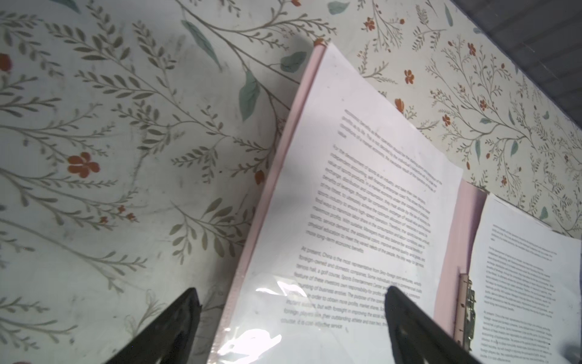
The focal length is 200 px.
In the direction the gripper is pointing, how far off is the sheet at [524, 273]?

12.8 cm or so.

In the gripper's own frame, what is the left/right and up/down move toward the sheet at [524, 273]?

Go 31.6 cm right and 13.8 cm down.

